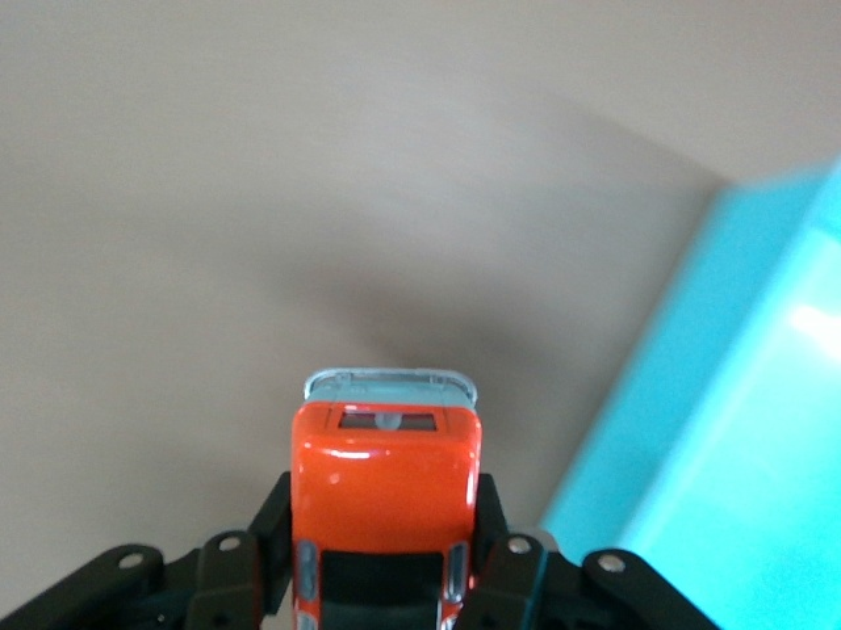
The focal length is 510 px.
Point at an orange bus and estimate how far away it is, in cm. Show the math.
Location: (386, 440)
Edge pixels: (292, 498), (475, 498)
Size in pixels = 475 - 292 = 183 px
Actual size: about 4.5 cm
Distance from the camera = focal length * actual size / size in pixels = 510 * 4.5 / 183 = 12.5 cm
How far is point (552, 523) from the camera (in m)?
0.328
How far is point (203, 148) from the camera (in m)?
0.290
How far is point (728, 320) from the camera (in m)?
0.243
